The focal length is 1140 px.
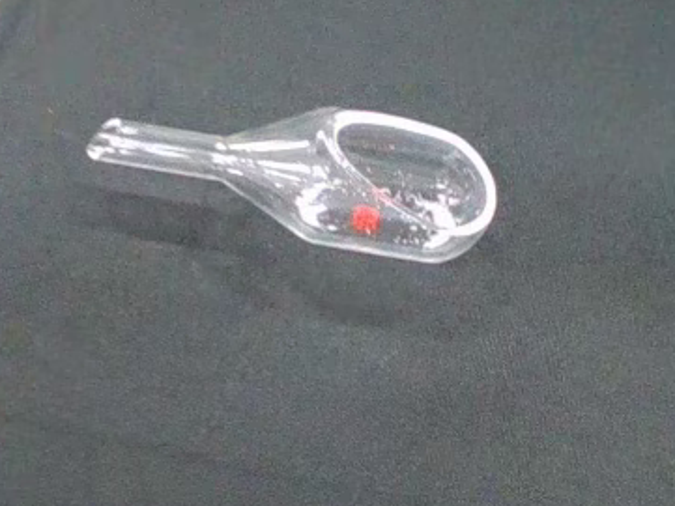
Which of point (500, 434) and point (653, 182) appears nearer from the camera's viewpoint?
point (500, 434)

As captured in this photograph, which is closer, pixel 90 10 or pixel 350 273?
pixel 350 273

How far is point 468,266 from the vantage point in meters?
0.302

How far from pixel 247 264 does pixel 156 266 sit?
2.3 cm

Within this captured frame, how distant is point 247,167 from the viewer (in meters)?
0.299

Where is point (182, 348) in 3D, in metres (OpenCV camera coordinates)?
(-0.038, 0.024, 0.281)

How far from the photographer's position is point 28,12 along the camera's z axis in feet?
1.116

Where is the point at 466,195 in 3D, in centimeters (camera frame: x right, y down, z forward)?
(3.4, -1.5, 30.3)

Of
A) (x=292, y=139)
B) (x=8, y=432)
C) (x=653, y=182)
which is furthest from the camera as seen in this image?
(x=653, y=182)

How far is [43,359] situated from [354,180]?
89mm

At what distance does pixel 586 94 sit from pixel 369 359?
11.5 centimetres

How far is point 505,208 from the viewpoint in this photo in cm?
31.5

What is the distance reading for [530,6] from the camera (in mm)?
361

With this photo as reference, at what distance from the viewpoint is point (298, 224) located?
30.0 centimetres

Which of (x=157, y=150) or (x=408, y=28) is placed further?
(x=408, y=28)

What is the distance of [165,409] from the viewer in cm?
27.1

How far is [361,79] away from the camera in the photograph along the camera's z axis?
33.7cm

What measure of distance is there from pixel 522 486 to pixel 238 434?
0.224 feet

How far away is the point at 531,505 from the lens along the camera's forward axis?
0.870ft

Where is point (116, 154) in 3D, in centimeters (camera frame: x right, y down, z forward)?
(-6.0, -2.7, 31.2)

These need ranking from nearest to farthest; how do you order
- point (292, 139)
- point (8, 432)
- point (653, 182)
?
point (8, 432) → point (292, 139) → point (653, 182)

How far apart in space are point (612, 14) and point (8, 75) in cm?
18.4

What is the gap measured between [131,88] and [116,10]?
0.032 metres
